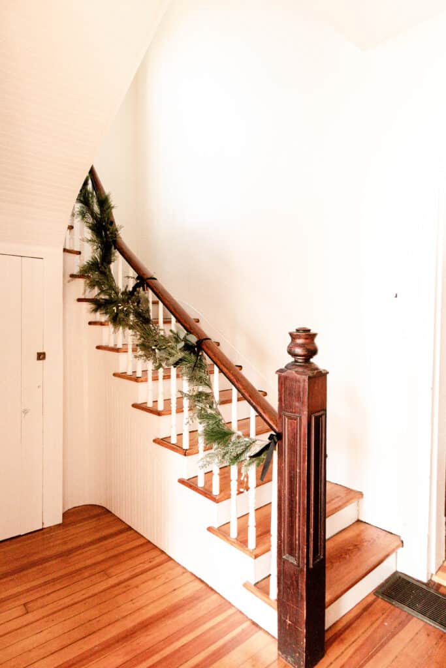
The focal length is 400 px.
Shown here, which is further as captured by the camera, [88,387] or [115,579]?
[88,387]

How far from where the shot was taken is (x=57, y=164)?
6.93 ft

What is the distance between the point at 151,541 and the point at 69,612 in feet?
2.14

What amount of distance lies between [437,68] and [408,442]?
73.9 inches

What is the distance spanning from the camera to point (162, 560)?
2.31 metres

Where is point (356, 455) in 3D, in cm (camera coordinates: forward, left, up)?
(237, -79, -72)

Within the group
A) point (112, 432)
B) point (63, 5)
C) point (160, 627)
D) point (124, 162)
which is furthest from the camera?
point (124, 162)

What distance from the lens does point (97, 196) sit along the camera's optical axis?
2.68 meters

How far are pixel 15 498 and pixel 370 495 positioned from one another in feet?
7.19

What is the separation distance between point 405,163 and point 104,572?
274 cm

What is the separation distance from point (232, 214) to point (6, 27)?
1.89m

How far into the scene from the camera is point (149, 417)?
2506 mm

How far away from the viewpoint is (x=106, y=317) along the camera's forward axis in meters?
2.70

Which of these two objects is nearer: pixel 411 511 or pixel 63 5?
pixel 63 5

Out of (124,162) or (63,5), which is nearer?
(63,5)

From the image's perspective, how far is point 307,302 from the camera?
8.55ft

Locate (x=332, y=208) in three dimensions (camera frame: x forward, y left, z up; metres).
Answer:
(2.46, -0.67, 0.77)

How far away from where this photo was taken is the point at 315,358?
255 cm

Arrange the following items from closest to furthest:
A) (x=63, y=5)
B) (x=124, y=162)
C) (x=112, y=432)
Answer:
(x=63, y=5), (x=112, y=432), (x=124, y=162)

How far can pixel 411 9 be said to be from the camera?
1.78 m

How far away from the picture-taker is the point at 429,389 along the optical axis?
6.60 ft

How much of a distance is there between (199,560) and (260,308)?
1655 millimetres

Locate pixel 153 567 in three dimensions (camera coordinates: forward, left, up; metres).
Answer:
(2.24, 0.39, -1.31)
